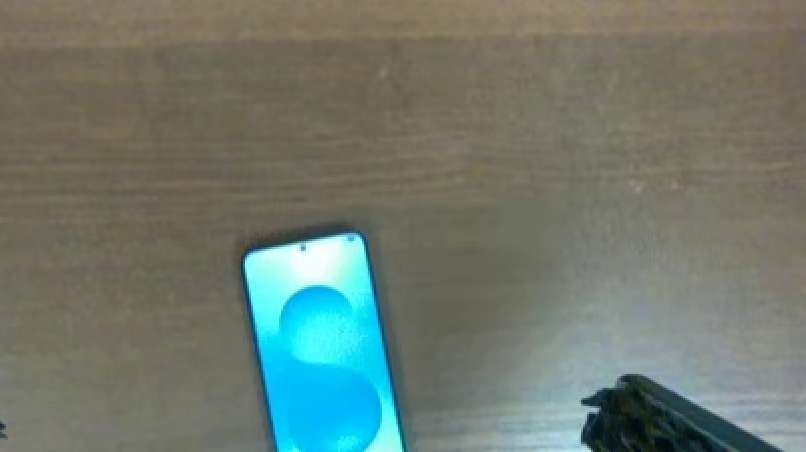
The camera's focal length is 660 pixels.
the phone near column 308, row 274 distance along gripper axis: 9.8 in
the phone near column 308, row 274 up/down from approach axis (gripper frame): down by 5.9 in
